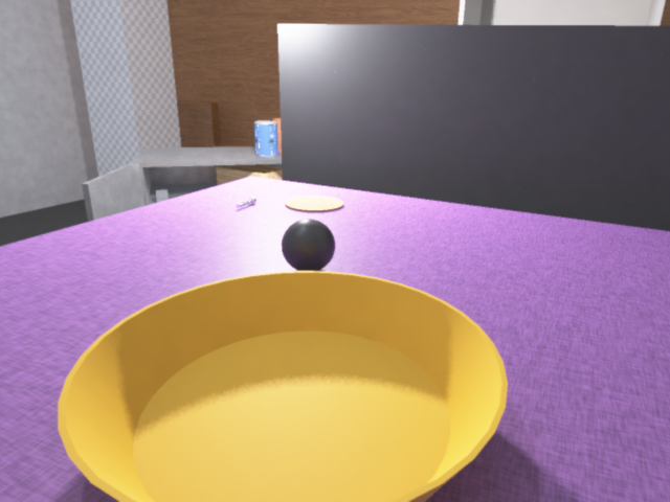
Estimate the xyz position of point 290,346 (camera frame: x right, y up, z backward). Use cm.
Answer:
(-3.3, -7.2, -36.1)

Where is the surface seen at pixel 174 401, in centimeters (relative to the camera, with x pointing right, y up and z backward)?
(-9.9, -9.3, -30.2)

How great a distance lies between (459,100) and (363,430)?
0.74 m

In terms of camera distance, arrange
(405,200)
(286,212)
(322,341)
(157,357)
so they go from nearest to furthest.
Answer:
1. (157,357)
2. (322,341)
3. (286,212)
4. (405,200)

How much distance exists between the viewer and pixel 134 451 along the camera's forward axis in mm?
263

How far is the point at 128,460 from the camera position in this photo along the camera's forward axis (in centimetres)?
25.1

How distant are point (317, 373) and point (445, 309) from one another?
0.332 feet

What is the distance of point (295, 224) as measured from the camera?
0.49m

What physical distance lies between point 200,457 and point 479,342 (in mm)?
175

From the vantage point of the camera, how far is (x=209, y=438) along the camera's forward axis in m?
0.27

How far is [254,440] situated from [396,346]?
0.13m

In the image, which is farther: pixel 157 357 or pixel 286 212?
pixel 286 212

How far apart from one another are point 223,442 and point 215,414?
2.6cm

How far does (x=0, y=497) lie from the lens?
0.24 m

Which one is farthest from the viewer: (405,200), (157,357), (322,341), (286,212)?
(405,200)

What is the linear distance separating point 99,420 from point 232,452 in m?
0.07

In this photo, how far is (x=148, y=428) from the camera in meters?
0.28

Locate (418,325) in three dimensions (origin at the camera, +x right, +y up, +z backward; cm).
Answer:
(6.3, -5.6, -34.8)

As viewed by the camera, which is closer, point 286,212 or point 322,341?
point 322,341

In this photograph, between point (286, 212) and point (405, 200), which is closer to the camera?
point (286, 212)

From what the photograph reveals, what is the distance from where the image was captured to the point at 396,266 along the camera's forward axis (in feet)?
1.73

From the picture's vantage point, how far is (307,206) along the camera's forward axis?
74.6cm

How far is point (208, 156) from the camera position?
5.144 feet
